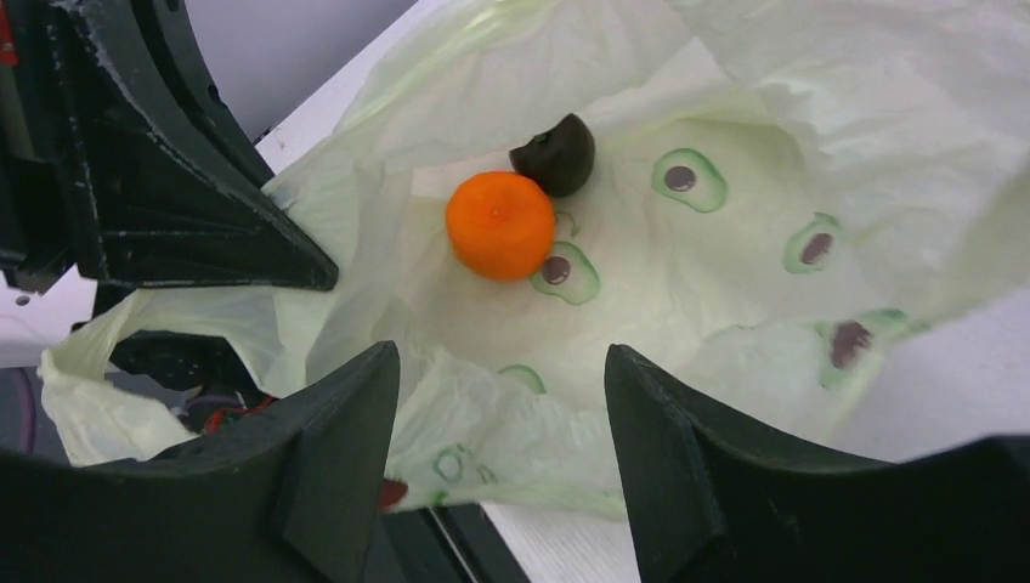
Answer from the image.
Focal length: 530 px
1. How far is the round orange fruit from where the picture was taken?
(1) 221 mm
(2) 357 mm
(2)
2. Would a ruler show the round orange fruit as wider than 50 mm?
(1) No
(2) Yes
(2)
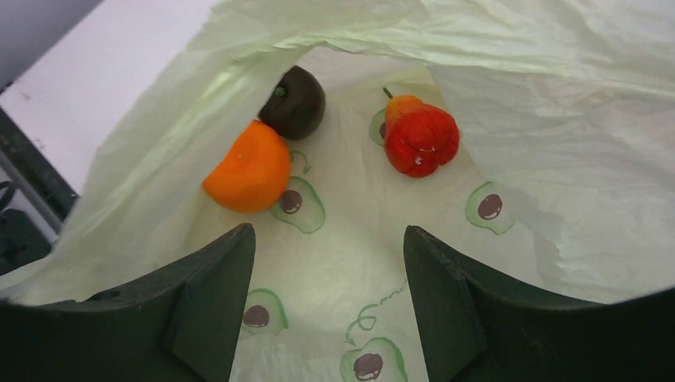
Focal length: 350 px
3. How far is the dark round fruit at pixel (294, 101) from where the picture was taken?
(1) 284 mm
(2) 1237 mm
(3) 464 mm
(4) 757 mm
(1)
4. Would a ruler show the red fruit at pixel (420, 139) as wider than 97 mm?
(1) No
(2) Yes
(1)
